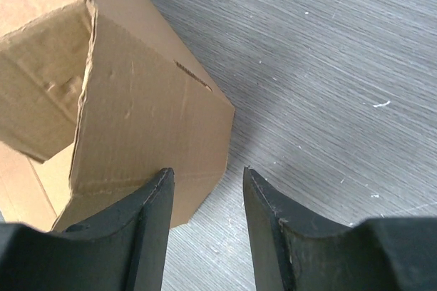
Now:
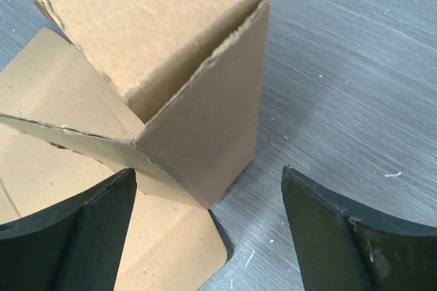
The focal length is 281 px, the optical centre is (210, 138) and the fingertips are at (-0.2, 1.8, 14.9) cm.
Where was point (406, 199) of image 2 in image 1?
[395, 127]
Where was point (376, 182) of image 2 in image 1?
[364, 113]
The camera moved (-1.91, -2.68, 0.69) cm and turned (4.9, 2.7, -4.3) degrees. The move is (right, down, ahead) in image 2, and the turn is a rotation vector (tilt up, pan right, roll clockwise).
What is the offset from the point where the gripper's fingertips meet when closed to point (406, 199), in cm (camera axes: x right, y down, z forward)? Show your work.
In image 1: (395, 127)
Lens distortion: small
Corrected for the turn = (395, 127) rotated by (-4.9, -2.7, 4.3) degrees = (376, 164)
Shift in y = 164 - 199 = -35 px
Pixels from centre = 164 - 138 = 26 px
Depth = (focal length * move down - pixels from centre * move ahead) / shift = (281 * (-2.68) - 26 * 0.69) / (-35) = (-753.08 - 17.94) / (-35) = -771.02 / (-35) = 22.0 cm
Right of the camera: about 15.6 cm
Down from the camera: about 4.8 cm
From the fingertips = (right, down, depth) - fingertips = (15.6, 4.8, 22.0) - (-0.2, 1.8, 14.9) = (15.8, 3.0, 7.1) cm
Is that point where the fingertips would close? no
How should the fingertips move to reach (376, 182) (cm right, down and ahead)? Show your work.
In image 1: (364, 113)
Lens distortion: small
Corrected for the turn = (364, 113) rotated by (-4.9, -2.7, 4.3) degrees = (347, 148)
Shift in y = 148 - 182 = -34 px
Pixels from centre = 148 - 138 = 10 px
Depth = (focal length * move down - pixels from centre * move ahead) / shift = (281 * (-2.68) - 10 * 0.69) / (-34) = (-753.08 - 6.9) / (-34) = -759.98 / (-34) = 22.4 cm
Right of the camera: about 13.4 cm
Down from the camera: about 3.5 cm
From the fingertips = (right, down, depth) - fingertips = (13.4, 3.5, 22.4) - (-0.2, 1.8, 14.9) = (13.6, 1.7, 7.5) cm
Is that point where the fingertips would close? no
